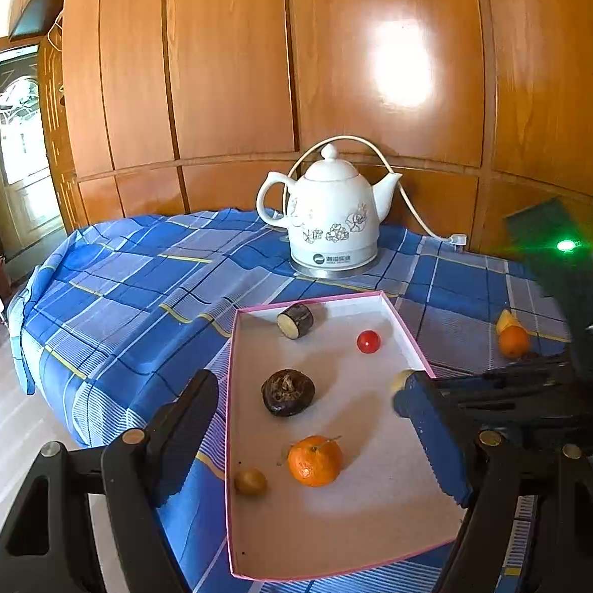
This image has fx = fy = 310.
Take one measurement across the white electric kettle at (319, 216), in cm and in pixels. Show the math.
Actual span ≈ 18.3 cm
Edges: (298, 266), (345, 160)
Span in the image = sqrt((345 - 298)^2 + (266 - 160)^2) = 116 px
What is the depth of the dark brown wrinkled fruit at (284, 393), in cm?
28.1
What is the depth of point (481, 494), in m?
0.051
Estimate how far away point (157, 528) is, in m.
0.044
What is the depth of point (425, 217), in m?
0.575
